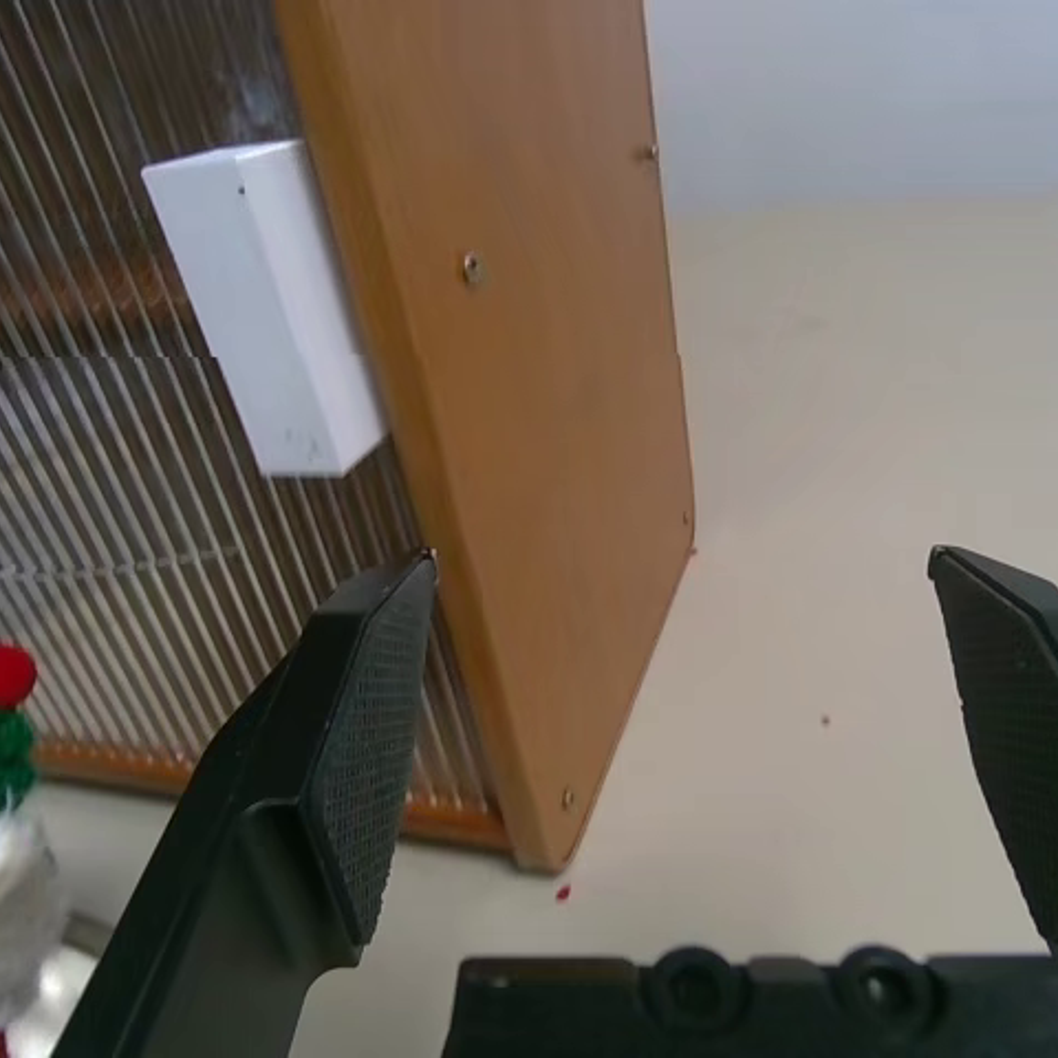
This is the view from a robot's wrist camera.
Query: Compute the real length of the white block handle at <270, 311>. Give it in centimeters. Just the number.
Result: 5.3
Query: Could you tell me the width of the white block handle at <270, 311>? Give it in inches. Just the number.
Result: 1.0
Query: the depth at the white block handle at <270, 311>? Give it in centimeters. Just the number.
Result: 13.7
